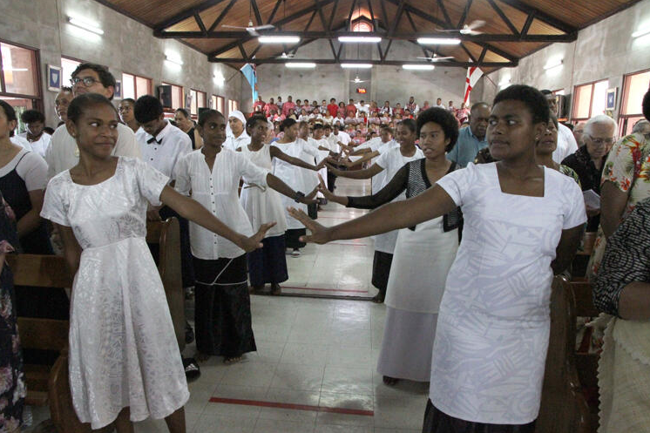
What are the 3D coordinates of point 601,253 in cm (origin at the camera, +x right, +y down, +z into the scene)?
(142, 19, 217)

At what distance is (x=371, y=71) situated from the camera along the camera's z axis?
21692 millimetres

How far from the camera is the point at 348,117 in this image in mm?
17747

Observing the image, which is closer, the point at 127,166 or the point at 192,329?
the point at 127,166

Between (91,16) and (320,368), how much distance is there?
9.75 meters

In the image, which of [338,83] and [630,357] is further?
[338,83]

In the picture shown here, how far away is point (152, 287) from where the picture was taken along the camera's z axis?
1.75 metres

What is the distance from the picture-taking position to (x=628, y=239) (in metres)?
1.20

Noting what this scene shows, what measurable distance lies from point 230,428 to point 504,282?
64.8 inches

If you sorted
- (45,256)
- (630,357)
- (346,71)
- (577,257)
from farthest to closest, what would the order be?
(346,71)
(577,257)
(45,256)
(630,357)

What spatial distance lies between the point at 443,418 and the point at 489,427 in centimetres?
15

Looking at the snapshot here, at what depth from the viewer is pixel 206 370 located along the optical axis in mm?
2771

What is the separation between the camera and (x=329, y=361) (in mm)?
2890

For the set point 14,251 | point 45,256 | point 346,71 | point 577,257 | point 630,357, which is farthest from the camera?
point 346,71

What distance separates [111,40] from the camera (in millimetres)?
9991

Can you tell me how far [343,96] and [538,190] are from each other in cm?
2134

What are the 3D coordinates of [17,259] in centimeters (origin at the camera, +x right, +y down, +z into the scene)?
(-138, 19, 191)

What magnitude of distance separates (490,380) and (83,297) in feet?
4.97

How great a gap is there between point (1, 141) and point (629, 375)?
9.40ft

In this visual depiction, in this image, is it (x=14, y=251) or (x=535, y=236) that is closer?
(x=535, y=236)

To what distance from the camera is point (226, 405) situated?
239 centimetres

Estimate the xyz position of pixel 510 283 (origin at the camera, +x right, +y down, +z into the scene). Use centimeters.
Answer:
(56, 20, 129)

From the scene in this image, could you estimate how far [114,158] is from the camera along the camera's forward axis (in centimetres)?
178
